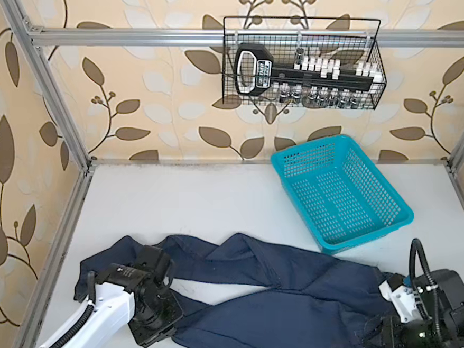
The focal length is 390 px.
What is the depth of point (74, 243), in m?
1.052
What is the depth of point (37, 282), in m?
1.022
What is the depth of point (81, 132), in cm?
118.7
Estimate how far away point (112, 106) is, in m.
1.111
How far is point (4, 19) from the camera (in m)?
0.885
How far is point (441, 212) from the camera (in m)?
1.113
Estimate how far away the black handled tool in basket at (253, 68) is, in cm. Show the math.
Physical size ≈ 11.9 cm
Opposite edges: (253, 42), (253, 95)
Apparent size = 95 − 42 = 53 px
Distance = focal length × physical size / apparent size = 390 × 11.9 / 53 = 87.6 cm
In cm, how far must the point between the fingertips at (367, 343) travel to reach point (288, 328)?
18.0
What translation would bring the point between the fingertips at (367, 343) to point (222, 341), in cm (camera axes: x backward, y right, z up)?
-10.2, -28.1, -3.3
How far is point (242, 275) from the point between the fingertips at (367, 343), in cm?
34.3
